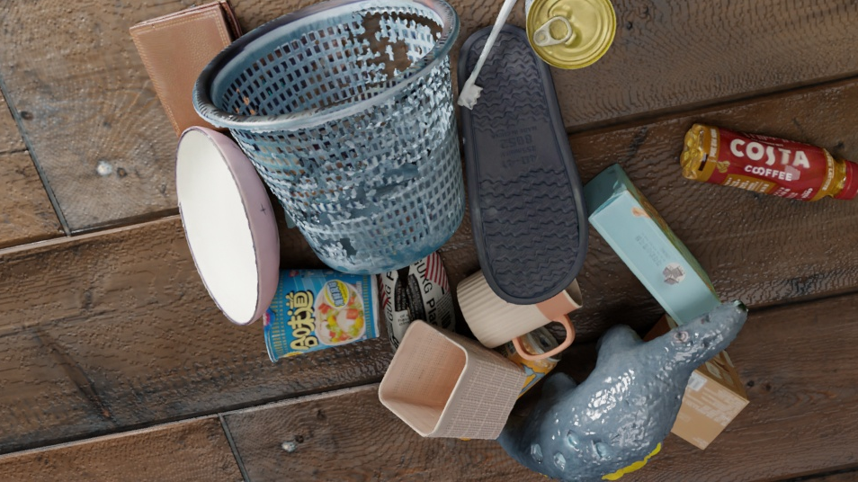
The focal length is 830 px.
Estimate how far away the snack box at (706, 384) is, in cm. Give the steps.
Opposite edges: (666, 315), (704, 449)
True span ≈ 15.1 cm
Span in pixels = √((704 - 666)² + (449 - 315)²) = 139 px
Distance = focal length × true span / span in pixels = 830 × 15.1 / 139 = 90.2 cm
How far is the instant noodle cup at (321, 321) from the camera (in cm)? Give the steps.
Opposite edges: (263, 317), (379, 317)
True span ≈ 12.0 cm
Span in pixels = 379 - 263 = 116 px
Distance = focal length × true span / span in pixels = 830 × 12.0 / 116 = 85.9 cm
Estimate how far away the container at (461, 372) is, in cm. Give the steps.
Opposite edges: (391, 360), (508, 418)
True span ≈ 13.1 cm
Span in pixels = √((508 - 391)² + (418 - 360)²) = 131 px
Distance = focal length × true span / span in pixels = 830 × 13.1 / 131 = 83.0 cm
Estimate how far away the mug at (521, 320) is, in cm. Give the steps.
Opposite edges: (466, 322), (576, 281)
True span ≈ 12.2 cm
Span in pixels = √((576 - 466)² + (322 - 281)²) = 117 px
Distance = focal length × true span / span in pixels = 830 × 12.2 / 117 = 86.5 cm
